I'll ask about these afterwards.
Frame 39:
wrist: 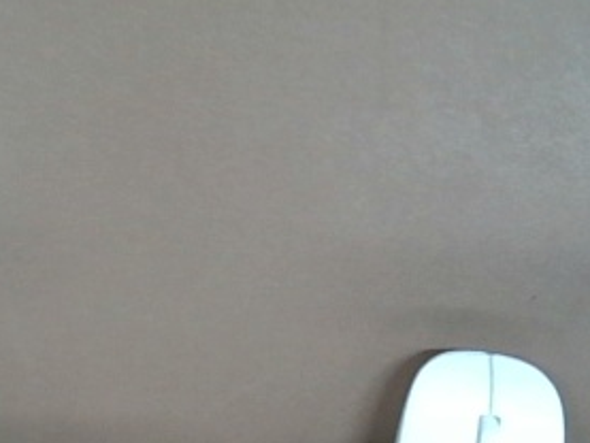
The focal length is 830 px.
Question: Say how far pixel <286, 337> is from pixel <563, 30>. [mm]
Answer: 139 mm

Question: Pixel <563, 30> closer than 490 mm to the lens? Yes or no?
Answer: yes

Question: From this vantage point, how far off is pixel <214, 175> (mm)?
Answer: 283 mm

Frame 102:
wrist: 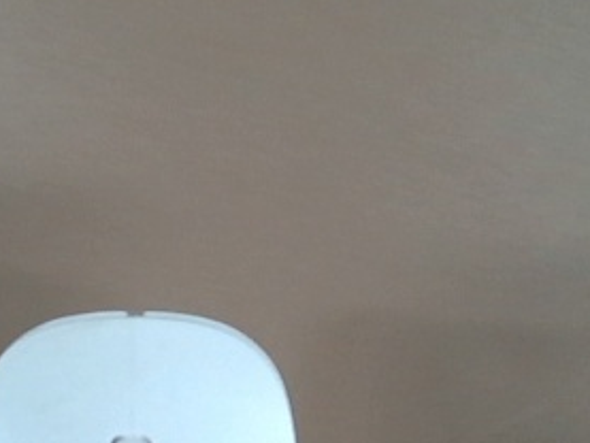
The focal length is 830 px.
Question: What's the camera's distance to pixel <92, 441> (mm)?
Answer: 130 mm

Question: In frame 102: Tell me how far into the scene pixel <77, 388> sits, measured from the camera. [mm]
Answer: 132 mm

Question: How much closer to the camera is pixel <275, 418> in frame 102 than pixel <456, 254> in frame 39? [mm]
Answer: 159 mm

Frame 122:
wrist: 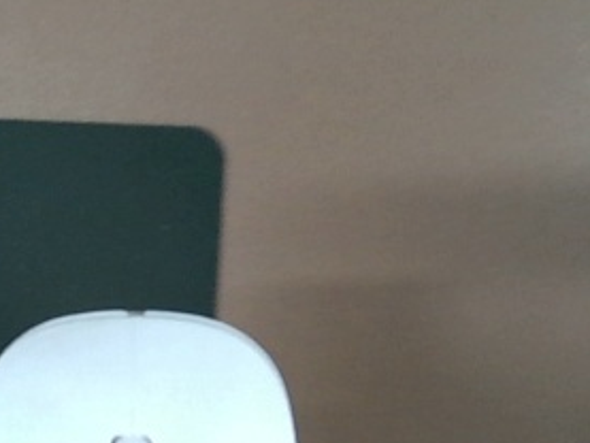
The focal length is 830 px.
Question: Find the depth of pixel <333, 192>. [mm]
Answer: 269 mm

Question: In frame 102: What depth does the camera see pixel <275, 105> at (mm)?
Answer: 275 mm

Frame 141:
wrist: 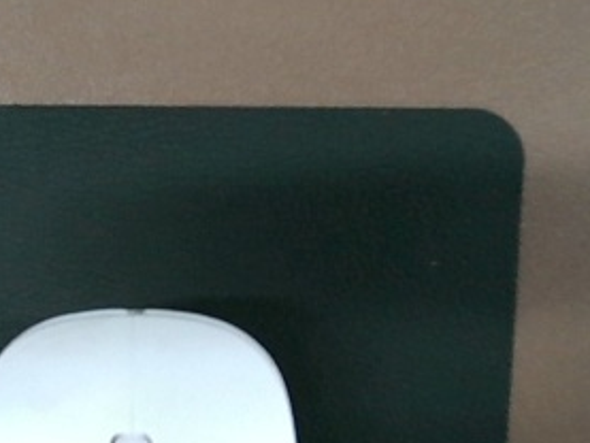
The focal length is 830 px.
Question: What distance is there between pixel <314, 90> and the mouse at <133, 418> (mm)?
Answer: 83 mm

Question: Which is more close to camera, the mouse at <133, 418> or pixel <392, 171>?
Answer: the mouse at <133, 418>

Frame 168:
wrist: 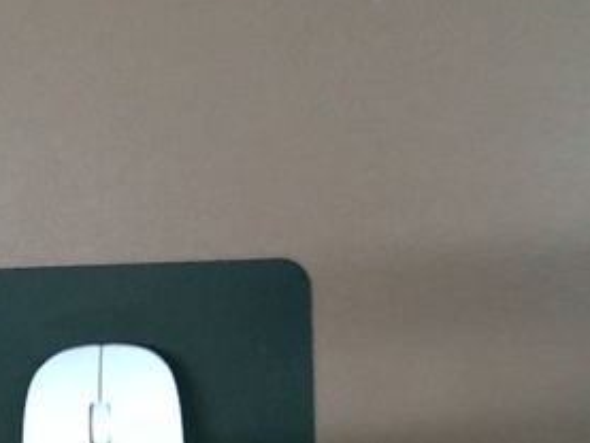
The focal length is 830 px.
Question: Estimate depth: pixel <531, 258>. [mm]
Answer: 310 mm

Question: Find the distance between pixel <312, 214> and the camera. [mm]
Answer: 305 mm

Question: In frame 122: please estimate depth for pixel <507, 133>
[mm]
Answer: 271 mm

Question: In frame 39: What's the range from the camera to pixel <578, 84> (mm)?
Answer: 298 mm

